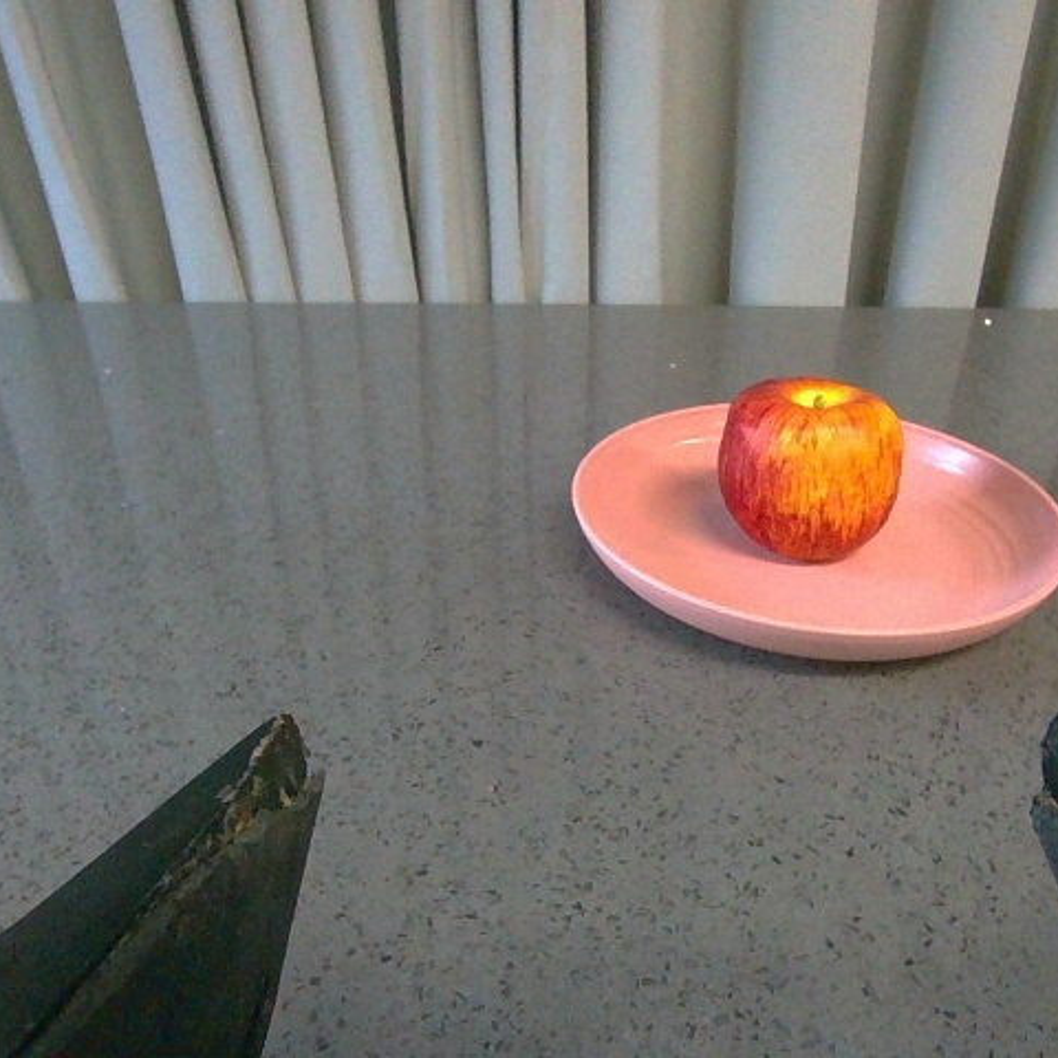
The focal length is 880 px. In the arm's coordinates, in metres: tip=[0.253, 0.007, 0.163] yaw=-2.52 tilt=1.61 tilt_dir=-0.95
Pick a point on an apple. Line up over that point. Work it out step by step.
Apple: at (812, 463)
Where the gripper would land: below the picture
Error right in the picture ~ 0.078 m
Error up in the picture ~ 0.215 m
Picture right, in the arm's axes = (cos(yaw), sin(yaw)) = (cos(-2.52), sin(-2.52)) = (-0.813, -0.582)
Picture up, in the arm's axes = (-sin(yaw), cos(yaw)) = (0.582, -0.813)
Move = error right * picture right + error up * picture up = 0.078 * (-0.813, -0.582) + 0.215 * (0.582, -0.813) = (0.062, -0.220) m
Target = tip + move = (0.253, 0.007) + (0.062, -0.220) = (0.315, -0.213) m
Length of the move = sqrt(0.062**2 + (-0.220)**2) = 0.229 m
Lined up before moving (within 0.02 m)? 0.229 >= 0.02, so no
